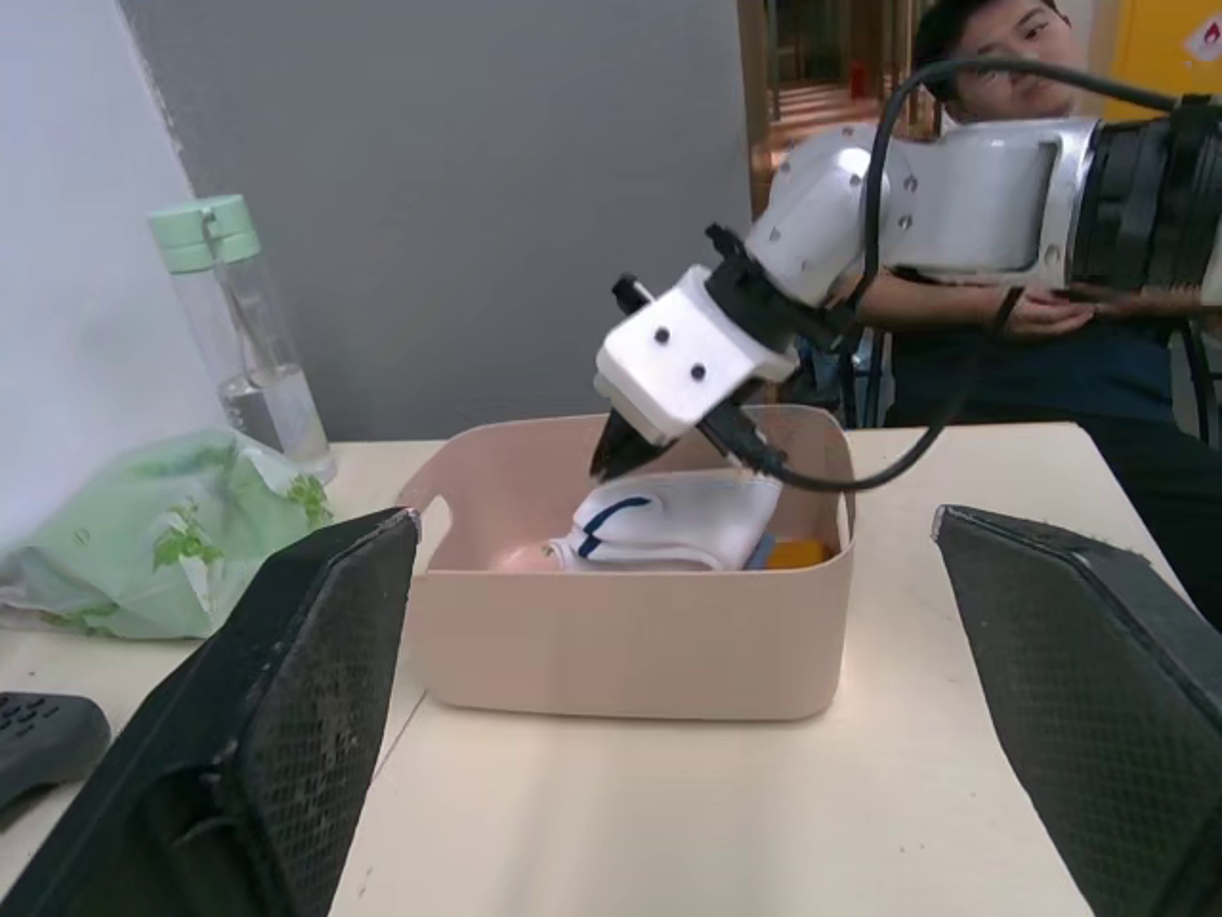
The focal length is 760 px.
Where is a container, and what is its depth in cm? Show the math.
Location: (210, 247)
Opposite edges: (204, 360), (286, 328)
Apparent size = sqrt((286 - 204)**2 + (360 - 328)**2) = 88 px
Actual size ~ 7.0 cm
Distance from the camera = focal length * actual size / apparent size = 760 * 7.0 / 88 = 60.5 cm
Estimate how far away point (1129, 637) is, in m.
0.07
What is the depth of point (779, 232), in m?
0.30
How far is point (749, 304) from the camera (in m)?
0.30
